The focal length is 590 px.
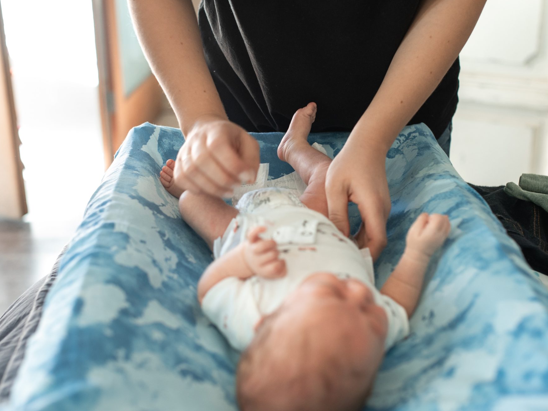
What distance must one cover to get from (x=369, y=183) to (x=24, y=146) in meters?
2.97

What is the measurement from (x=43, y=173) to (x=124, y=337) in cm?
268

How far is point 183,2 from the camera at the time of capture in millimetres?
939

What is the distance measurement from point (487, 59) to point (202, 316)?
74.9 inches

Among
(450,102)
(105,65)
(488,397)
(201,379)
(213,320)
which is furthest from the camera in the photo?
(105,65)

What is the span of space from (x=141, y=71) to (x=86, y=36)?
1.17 ft

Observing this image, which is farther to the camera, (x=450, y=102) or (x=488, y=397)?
(x=450, y=102)

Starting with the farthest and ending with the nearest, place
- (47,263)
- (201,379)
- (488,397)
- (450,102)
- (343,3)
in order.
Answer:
(47,263), (450,102), (343,3), (201,379), (488,397)

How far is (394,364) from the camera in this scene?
2.19 ft

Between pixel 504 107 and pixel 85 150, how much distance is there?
215cm

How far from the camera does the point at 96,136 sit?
11.1ft

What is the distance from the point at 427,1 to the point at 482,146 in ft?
5.28

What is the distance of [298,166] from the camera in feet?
3.27

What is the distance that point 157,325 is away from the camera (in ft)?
2.03

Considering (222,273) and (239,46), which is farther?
(239,46)

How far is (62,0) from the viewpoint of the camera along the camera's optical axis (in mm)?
3168

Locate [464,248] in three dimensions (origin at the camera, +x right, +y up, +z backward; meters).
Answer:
(0.22, -0.05, -0.67)

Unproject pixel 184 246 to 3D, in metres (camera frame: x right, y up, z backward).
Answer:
(-0.13, -0.06, -0.84)

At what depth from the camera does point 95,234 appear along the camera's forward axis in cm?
69

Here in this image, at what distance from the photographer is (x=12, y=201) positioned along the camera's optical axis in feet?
8.20

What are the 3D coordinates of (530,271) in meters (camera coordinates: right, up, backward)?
(0.27, -0.07, -0.62)

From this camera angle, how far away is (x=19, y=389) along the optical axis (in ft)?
1.59
